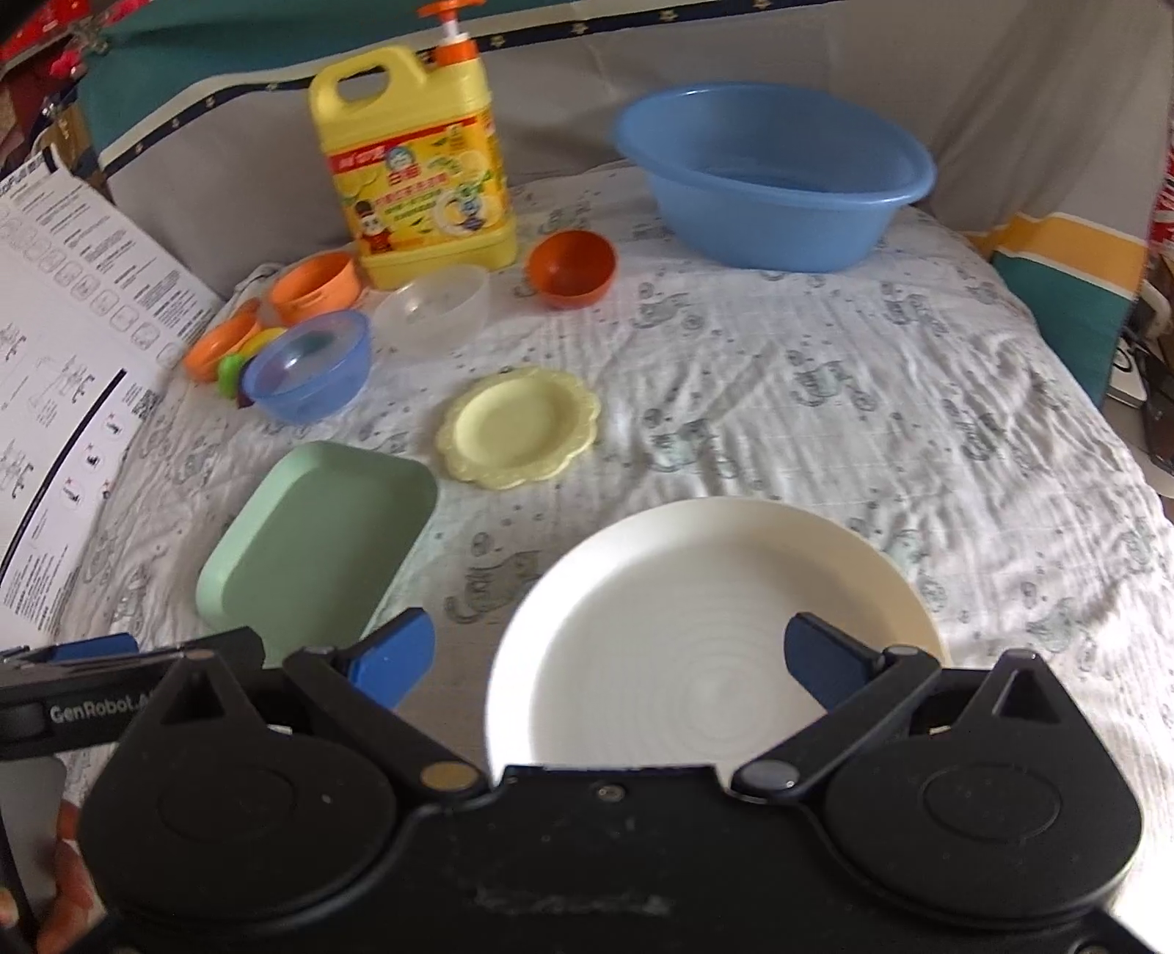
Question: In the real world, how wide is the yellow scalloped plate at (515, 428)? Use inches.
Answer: The yellow scalloped plate at (515, 428): about 4.0in.

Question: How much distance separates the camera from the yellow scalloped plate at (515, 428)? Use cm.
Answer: 32.7cm, roughly.

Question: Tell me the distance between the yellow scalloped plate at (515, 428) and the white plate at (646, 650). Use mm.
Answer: Roughly 161mm in a straight line.

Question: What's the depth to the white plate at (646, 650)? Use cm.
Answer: Looks like 23.2cm.

